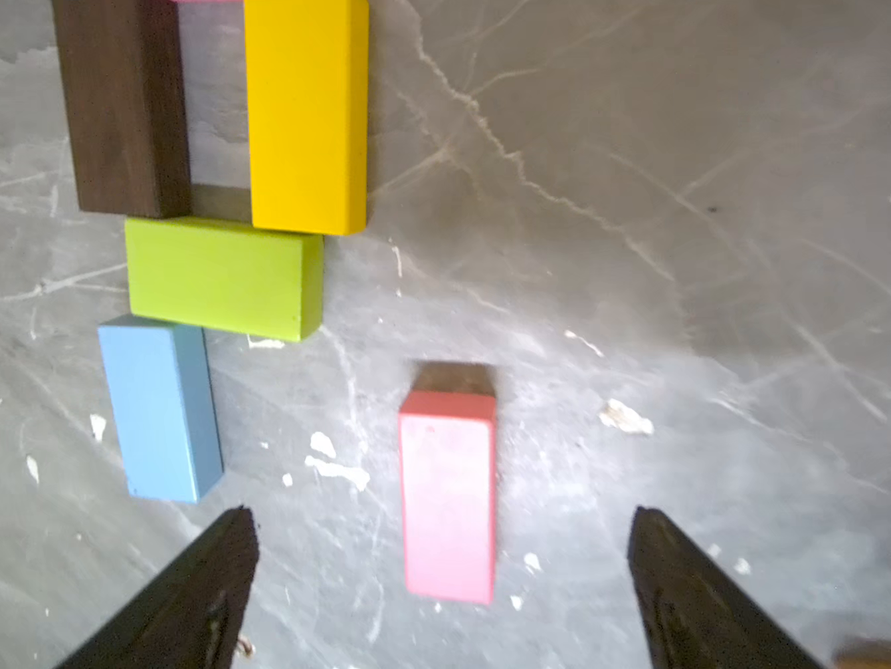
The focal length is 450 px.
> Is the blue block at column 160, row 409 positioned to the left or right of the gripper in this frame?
left
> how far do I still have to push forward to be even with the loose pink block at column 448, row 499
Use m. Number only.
0.032
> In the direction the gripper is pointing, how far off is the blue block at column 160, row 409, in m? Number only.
0.053
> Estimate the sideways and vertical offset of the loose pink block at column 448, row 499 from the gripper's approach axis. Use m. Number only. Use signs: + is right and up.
0.004, -0.030
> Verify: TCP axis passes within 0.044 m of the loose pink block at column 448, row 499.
yes
